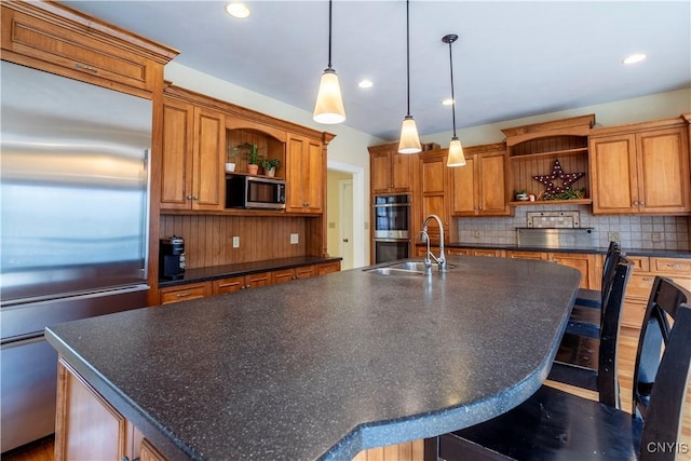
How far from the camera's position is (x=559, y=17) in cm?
229

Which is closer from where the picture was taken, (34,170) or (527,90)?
(34,170)

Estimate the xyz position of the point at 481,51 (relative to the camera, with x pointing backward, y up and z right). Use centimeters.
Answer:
(-272, 152, 115)

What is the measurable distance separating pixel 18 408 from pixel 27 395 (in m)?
0.07

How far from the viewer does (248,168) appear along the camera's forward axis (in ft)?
10.7

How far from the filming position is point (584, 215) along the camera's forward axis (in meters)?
4.09

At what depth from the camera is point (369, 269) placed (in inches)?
89.7

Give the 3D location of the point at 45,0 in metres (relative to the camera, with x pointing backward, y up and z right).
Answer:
(-1.71, 1.23, -1.60)

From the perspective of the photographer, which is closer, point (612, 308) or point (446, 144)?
point (612, 308)

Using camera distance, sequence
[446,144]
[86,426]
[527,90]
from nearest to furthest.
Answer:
[86,426]
[527,90]
[446,144]

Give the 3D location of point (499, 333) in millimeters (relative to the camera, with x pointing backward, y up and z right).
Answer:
(-921, -295, 442)

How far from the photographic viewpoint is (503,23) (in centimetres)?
235

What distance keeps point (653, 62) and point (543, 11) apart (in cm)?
163

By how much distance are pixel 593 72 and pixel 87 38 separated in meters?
4.17

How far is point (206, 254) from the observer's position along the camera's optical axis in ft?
10.1

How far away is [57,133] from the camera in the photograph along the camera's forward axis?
1784 millimetres

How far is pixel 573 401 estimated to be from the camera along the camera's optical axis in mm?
1005

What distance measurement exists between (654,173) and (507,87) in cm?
184

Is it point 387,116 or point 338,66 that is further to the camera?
point 387,116

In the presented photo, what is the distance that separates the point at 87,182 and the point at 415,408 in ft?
7.19

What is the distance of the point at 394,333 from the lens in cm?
94

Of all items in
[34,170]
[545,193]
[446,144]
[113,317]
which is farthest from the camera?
[446,144]

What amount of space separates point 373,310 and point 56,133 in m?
1.99
